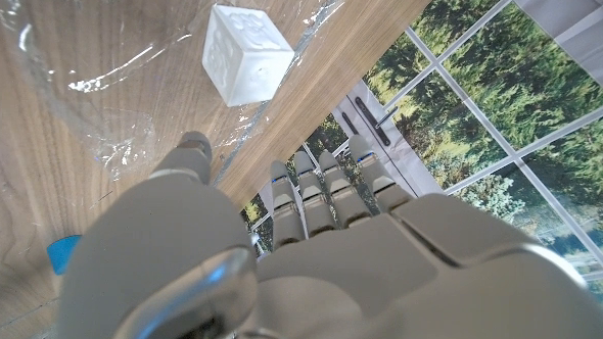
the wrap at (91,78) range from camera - 16.3 cm
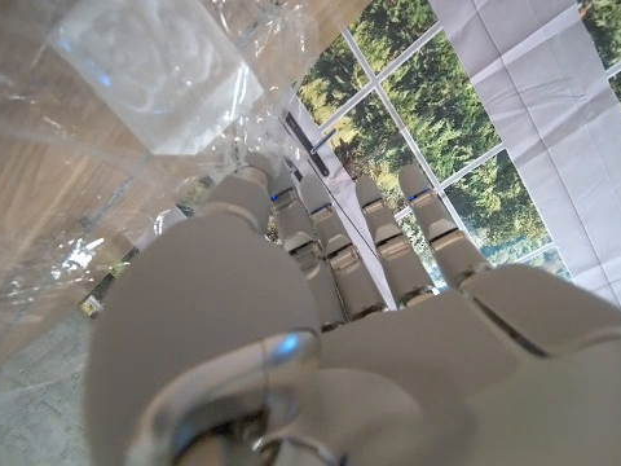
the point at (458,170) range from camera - 47.7 cm
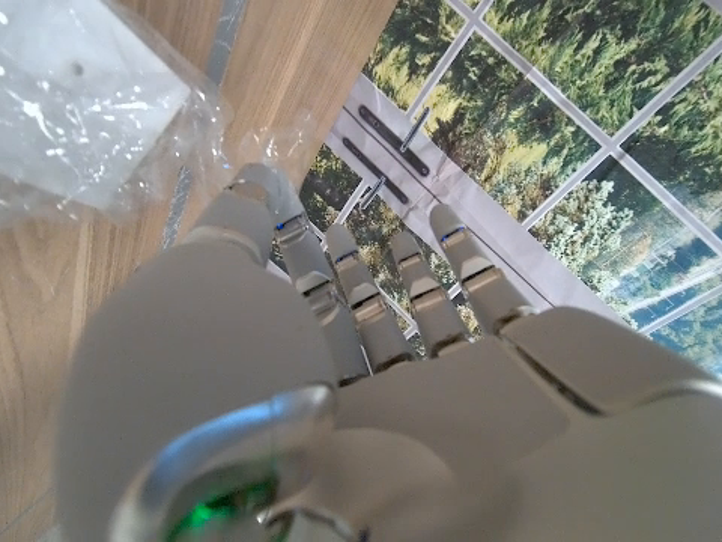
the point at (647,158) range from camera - 36.9 cm
